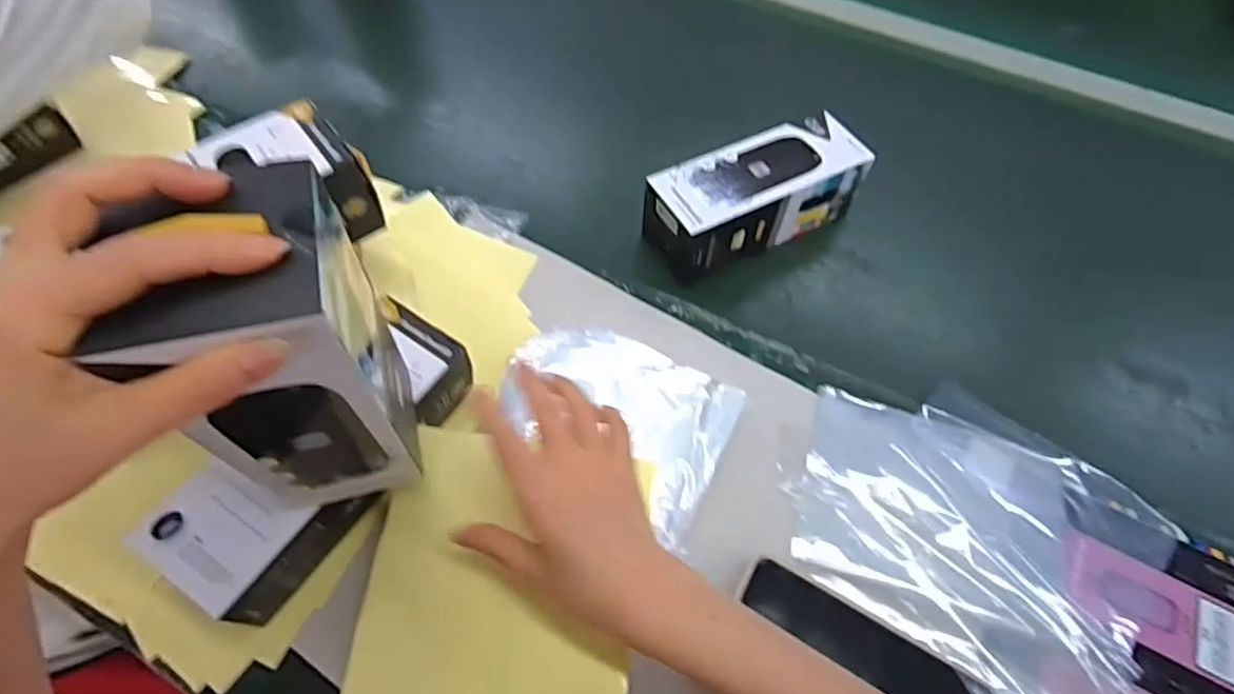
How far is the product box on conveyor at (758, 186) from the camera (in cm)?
56.9
